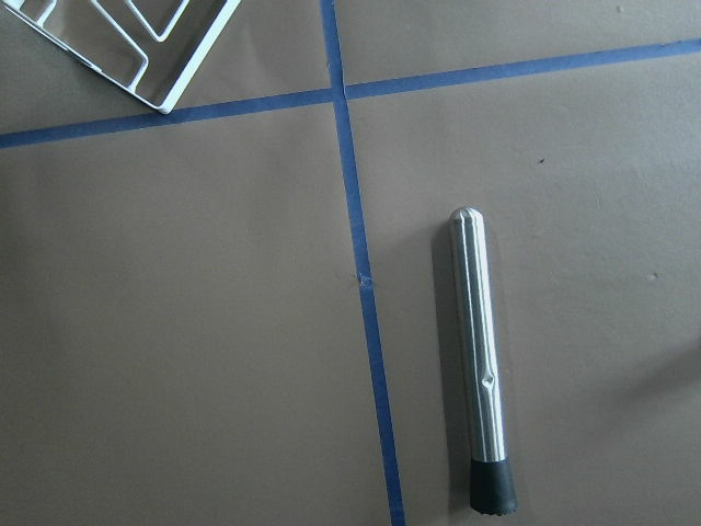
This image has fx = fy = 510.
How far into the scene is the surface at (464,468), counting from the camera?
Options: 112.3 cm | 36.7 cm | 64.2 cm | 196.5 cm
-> 36.7 cm
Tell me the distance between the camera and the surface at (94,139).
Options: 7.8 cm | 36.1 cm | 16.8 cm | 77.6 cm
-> 36.1 cm
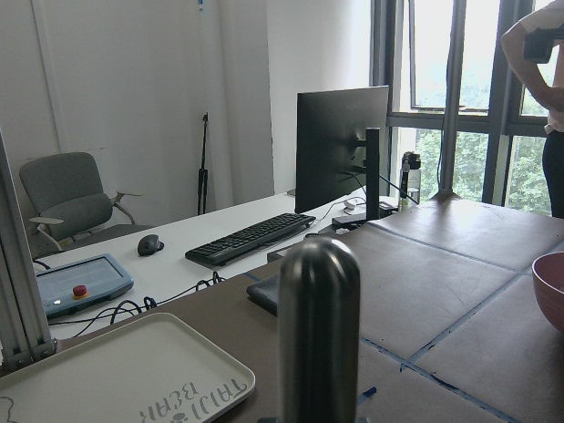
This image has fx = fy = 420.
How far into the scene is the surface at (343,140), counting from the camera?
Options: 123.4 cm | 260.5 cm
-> 123.4 cm
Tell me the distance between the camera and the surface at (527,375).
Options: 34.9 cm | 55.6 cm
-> 55.6 cm
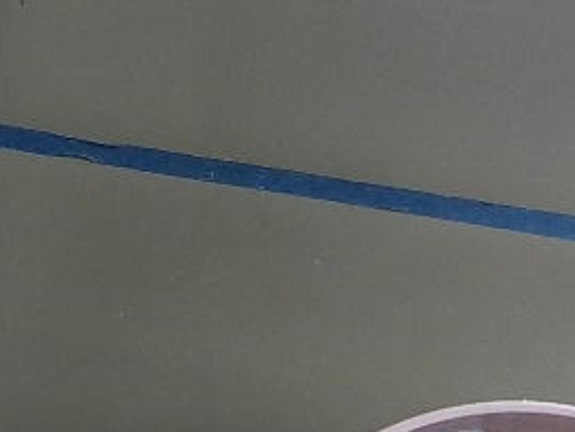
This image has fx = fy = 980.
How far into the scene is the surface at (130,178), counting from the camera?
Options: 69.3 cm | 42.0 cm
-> 42.0 cm
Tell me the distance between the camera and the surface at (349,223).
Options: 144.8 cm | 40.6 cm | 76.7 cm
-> 40.6 cm
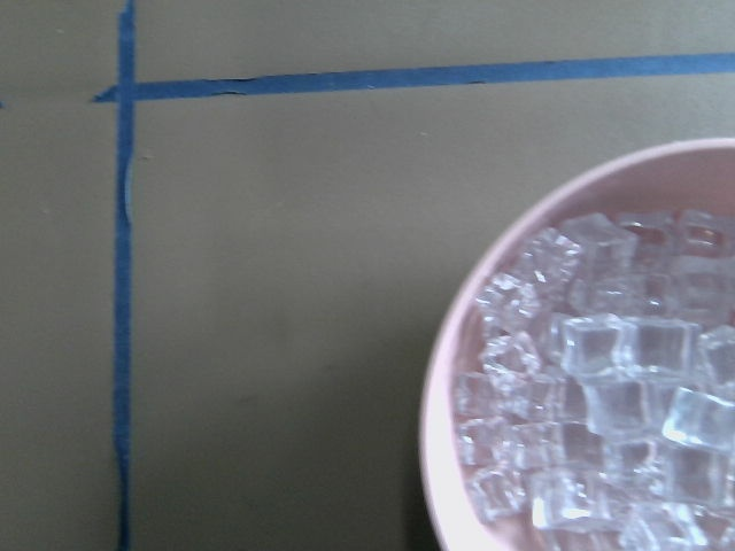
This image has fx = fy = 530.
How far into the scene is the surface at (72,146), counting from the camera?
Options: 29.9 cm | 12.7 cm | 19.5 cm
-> 29.9 cm
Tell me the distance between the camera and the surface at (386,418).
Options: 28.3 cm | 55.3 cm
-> 28.3 cm
